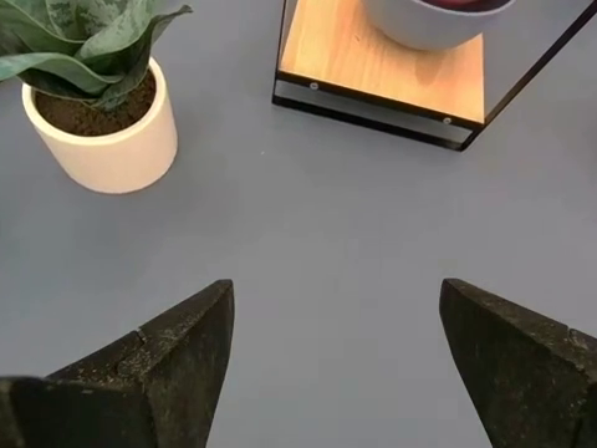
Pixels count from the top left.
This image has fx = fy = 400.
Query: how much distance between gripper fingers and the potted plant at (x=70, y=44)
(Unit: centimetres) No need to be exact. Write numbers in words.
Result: Nineteen centimetres.
